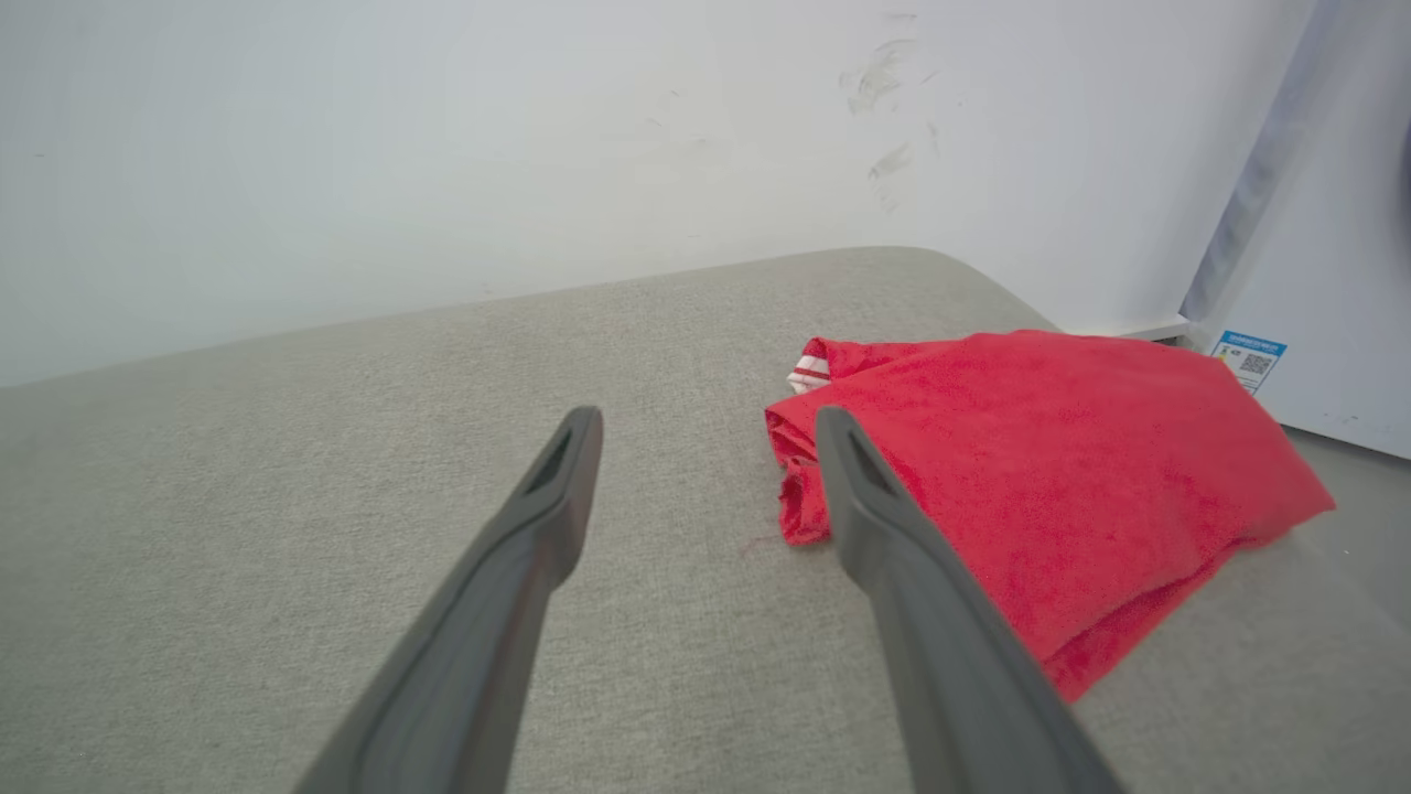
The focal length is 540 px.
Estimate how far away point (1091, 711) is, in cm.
17.8
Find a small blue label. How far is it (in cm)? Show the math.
Position in the image: (1249, 354)
Edge pixels: (1220, 336), (1270, 370)
Size in the image = √((1270 - 1220)² + (370 - 336)²) = 60 px
Physical size ≈ 7.9 cm
Depth = focal length · physical size / size in the image = 540 · 7.9 / 60 = 71.1 cm
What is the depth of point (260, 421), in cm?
32.7
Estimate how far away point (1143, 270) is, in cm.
73.6
